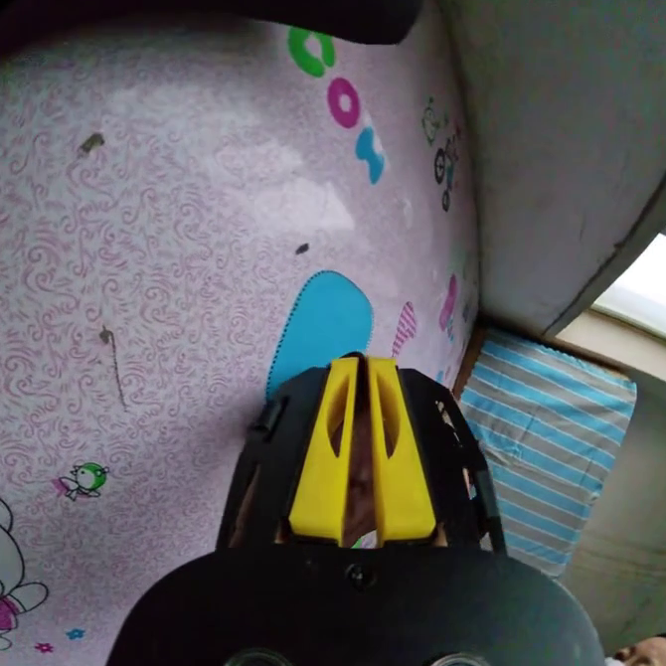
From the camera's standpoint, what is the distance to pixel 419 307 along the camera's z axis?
1.443ft

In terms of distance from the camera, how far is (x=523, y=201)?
56.2 cm

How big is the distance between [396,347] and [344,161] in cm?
26.4

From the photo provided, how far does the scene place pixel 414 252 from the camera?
0.358 m

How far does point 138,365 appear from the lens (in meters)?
0.111

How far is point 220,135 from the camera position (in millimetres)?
112

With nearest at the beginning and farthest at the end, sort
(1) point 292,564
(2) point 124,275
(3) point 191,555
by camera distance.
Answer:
(1) point 292,564
(2) point 124,275
(3) point 191,555

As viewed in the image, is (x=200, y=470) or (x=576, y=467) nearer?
(x=200, y=470)

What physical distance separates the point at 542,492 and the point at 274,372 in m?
1.538

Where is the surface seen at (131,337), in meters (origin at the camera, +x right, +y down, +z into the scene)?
(-0.088, 0.000, 0.106)

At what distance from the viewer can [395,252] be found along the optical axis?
12.13 inches

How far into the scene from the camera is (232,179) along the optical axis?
0.127 metres

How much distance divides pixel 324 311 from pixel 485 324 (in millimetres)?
1475

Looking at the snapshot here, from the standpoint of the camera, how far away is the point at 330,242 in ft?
0.680

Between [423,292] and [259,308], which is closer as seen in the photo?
[259,308]

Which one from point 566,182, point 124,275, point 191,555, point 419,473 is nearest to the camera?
point 419,473

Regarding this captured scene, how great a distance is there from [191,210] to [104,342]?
2.71 inches

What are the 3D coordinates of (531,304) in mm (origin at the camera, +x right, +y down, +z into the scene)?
(869, -146, 1048)

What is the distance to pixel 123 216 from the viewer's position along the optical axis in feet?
0.295

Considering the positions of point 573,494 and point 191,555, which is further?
point 573,494

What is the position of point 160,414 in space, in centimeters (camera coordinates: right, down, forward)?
(-8.9, 3.9, 12.4)

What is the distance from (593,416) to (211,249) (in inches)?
66.29

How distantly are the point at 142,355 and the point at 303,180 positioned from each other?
13.7cm
